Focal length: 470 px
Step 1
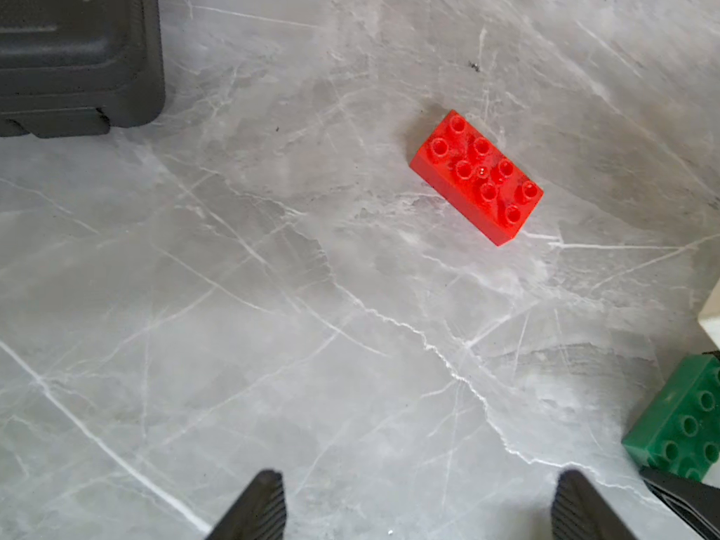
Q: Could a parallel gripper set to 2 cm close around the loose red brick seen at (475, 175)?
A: no
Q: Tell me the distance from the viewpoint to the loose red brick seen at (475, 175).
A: That's 24.0 cm.
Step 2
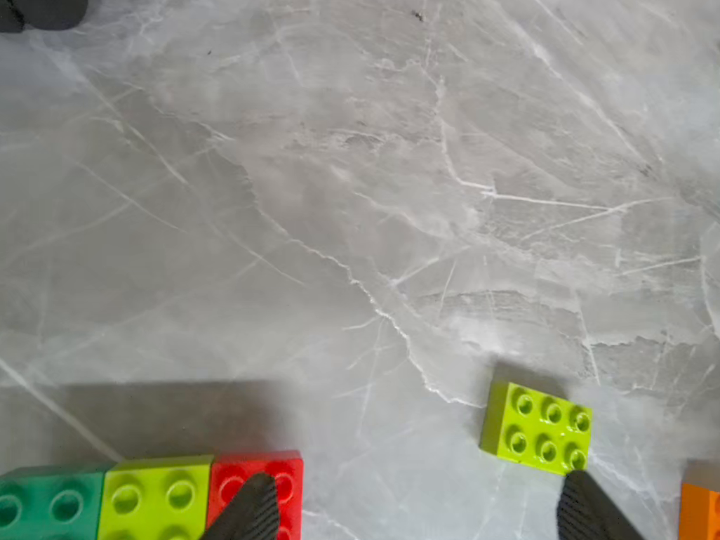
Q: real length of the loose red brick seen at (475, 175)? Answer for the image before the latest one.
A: It comes to about 6.2 cm.
